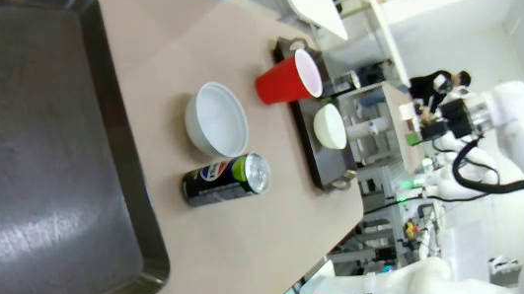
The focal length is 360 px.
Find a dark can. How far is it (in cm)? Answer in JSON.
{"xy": [243, 176], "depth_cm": 43.9}
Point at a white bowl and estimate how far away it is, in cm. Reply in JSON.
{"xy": [216, 124], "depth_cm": 56.9}
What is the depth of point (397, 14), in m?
4.12
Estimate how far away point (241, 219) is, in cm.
63.9
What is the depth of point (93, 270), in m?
0.39
